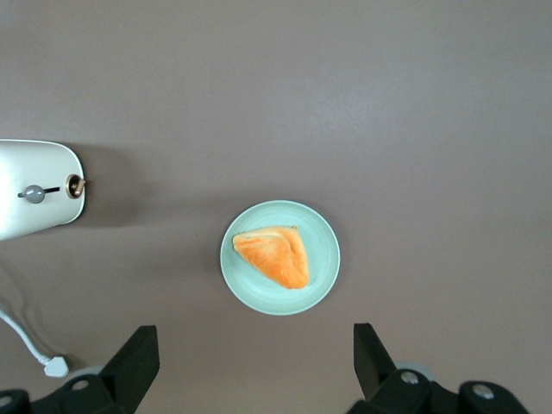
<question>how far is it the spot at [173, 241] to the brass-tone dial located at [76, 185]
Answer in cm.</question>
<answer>approx. 17.5 cm</answer>
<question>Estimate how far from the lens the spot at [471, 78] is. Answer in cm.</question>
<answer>approx. 52.3 cm</answer>
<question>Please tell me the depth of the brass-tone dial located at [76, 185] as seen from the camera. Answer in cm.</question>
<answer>approx. 52.1 cm</answer>
